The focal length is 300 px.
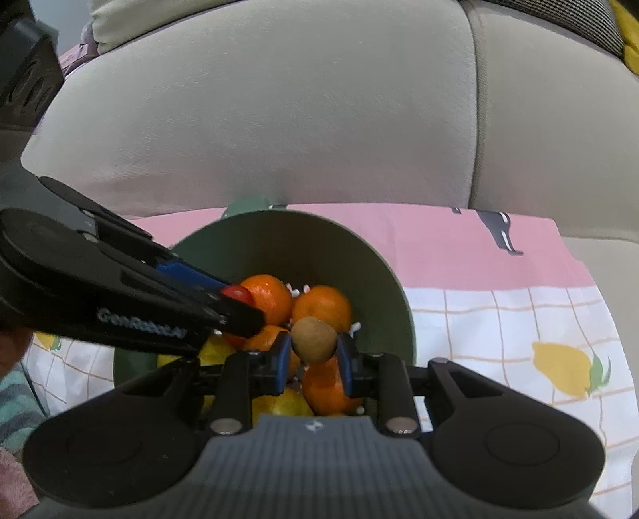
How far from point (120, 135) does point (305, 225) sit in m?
0.359

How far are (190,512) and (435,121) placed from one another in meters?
0.355

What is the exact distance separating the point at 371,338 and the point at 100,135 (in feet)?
1.587

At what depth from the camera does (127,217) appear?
1.378 feet

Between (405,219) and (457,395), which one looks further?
(405,219)

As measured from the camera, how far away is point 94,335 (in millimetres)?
64

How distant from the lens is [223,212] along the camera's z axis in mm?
369

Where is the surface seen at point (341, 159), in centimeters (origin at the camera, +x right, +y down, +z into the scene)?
(2.9, -12.5, 32.4)

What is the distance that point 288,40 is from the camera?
0.268 meters

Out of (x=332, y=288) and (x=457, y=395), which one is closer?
(x=457, y=395)

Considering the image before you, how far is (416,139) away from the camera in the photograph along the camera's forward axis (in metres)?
0.297

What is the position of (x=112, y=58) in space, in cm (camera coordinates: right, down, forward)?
(-32.7, -33.8, 30.4)

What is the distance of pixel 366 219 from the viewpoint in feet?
1.037

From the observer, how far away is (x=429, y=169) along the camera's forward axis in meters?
0.312

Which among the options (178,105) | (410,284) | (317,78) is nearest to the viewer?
(410,284)

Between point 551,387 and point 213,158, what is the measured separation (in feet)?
1.386

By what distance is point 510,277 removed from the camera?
239 millimetres
